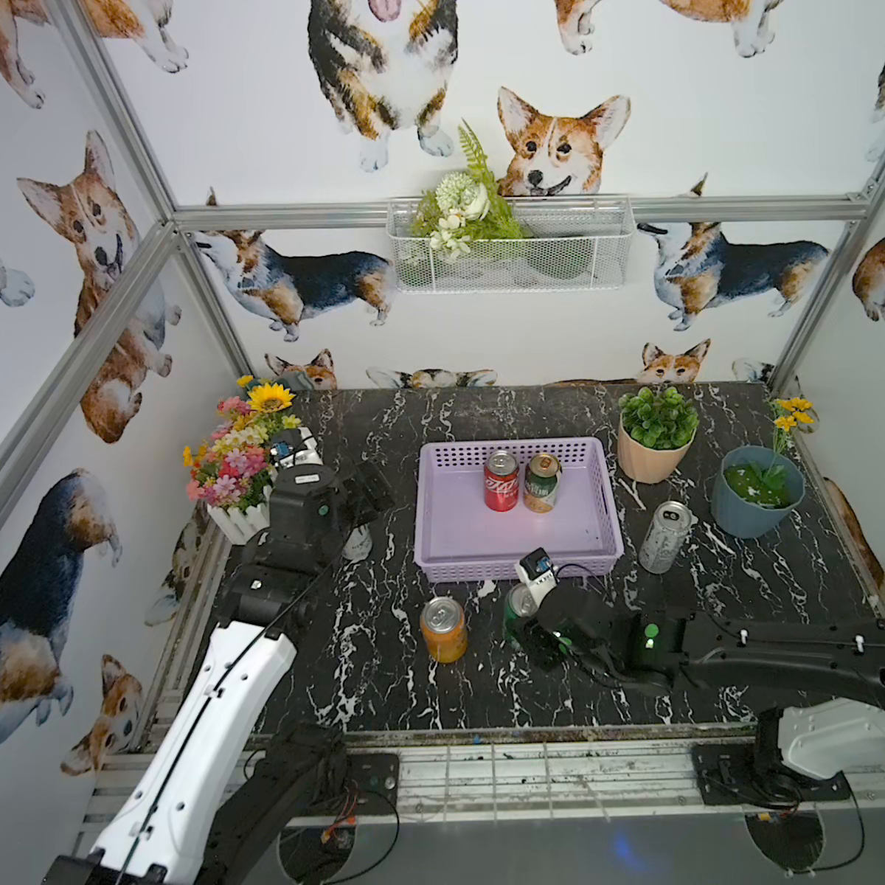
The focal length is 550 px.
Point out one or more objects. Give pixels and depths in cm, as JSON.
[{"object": "green gold-top beer can", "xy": [542, 473], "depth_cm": 95.6}, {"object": "yellow flower blue-grey pot", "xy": [754, 485], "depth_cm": 98.1}, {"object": "white green artificial flower bunch", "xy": [447, 231], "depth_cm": 81.2}, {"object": "green plant in beige pot", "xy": [658, 427], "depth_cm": 98.4}]
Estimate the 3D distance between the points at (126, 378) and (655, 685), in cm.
84.1
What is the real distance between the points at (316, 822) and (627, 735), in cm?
44.4
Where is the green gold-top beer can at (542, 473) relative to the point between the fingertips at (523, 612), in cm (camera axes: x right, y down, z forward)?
4.1, -19.3, 14.8
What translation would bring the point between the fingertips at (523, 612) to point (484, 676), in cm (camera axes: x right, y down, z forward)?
-5.7, 11.1, 3.8
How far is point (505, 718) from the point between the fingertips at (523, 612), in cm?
15.9
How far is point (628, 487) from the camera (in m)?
1.07
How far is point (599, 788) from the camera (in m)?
0.76
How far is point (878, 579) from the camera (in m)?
0.98
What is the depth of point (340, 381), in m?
1.27
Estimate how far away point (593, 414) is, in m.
1.20
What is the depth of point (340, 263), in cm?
103.1
